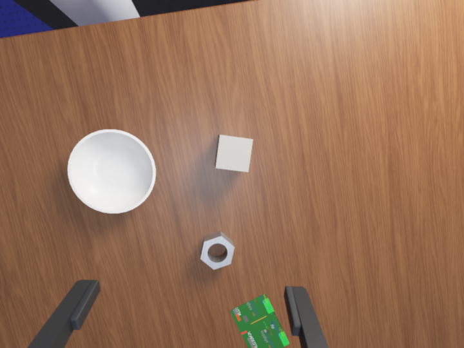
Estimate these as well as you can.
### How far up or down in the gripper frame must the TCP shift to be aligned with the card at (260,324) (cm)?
27.4 down

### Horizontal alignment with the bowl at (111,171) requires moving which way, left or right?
left

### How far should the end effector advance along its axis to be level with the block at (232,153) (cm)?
23.0

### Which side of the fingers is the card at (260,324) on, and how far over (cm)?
5.3 to the right

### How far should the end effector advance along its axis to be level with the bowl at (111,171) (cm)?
24.2

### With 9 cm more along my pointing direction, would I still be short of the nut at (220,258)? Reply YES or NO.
YES.

